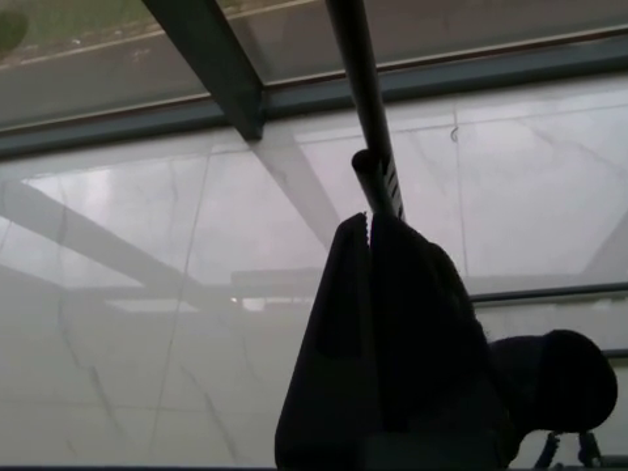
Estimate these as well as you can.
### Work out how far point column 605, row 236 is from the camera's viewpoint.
Around 87.0 cm.

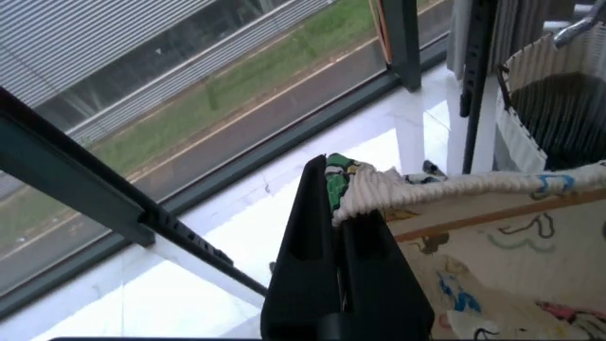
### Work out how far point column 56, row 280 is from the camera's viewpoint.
Around 131.8 cm.

